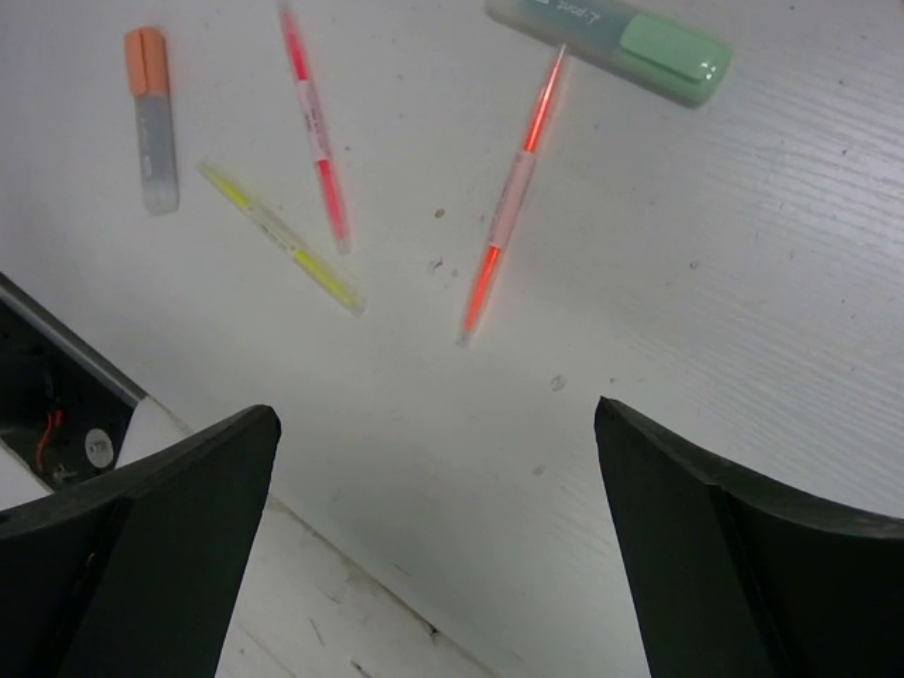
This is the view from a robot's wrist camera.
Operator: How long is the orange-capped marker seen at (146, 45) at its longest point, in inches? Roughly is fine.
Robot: Probably 5 inches.
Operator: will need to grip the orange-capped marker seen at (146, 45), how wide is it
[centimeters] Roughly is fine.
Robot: About 2 centimeters across.
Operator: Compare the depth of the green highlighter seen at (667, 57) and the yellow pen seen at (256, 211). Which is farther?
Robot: I think the yellow pen.
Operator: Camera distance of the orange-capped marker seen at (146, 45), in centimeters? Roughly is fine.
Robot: It's roughly 36 centimeters from the lens.
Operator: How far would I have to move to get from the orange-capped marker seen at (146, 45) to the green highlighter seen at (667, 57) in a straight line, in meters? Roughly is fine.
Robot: Roughly 0.32 meters.
